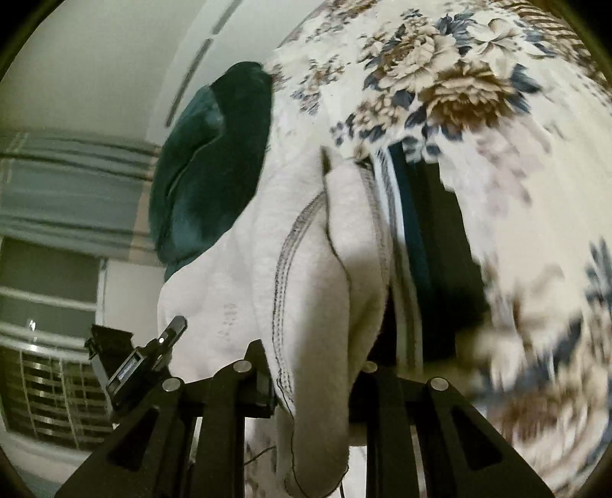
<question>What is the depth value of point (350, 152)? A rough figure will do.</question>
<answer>33 cm</answer>
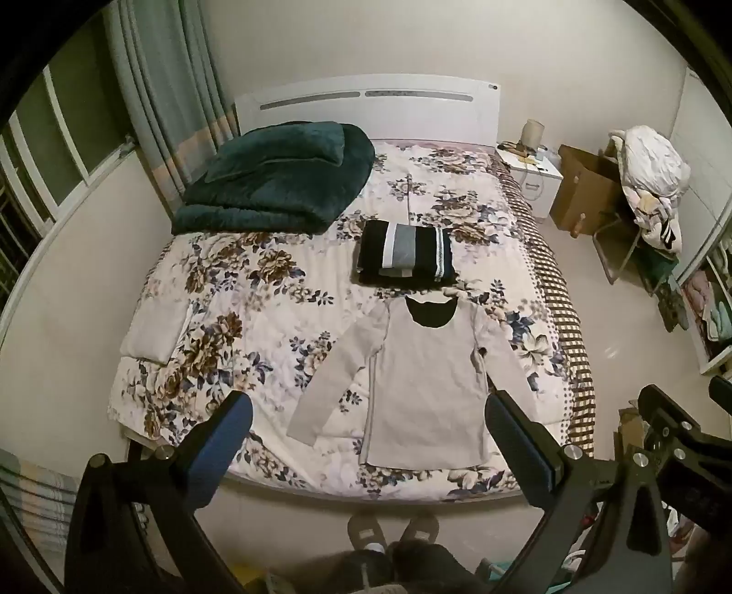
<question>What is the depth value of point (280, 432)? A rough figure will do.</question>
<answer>68 cm</answer>
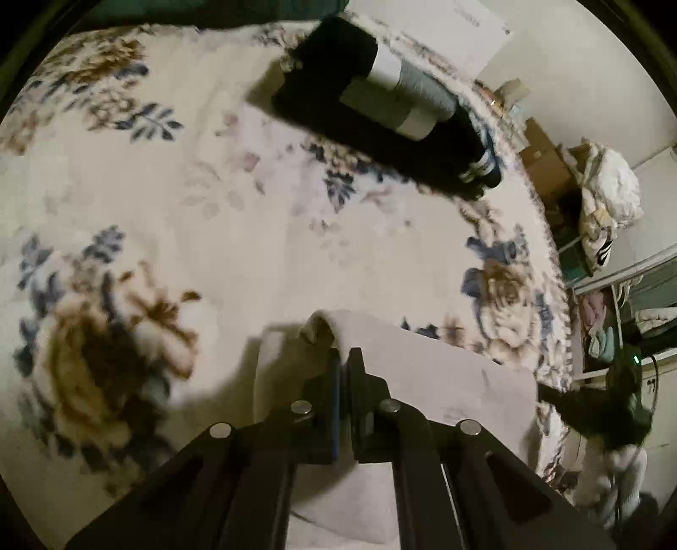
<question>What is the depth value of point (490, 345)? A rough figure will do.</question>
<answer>28 cm</answer>
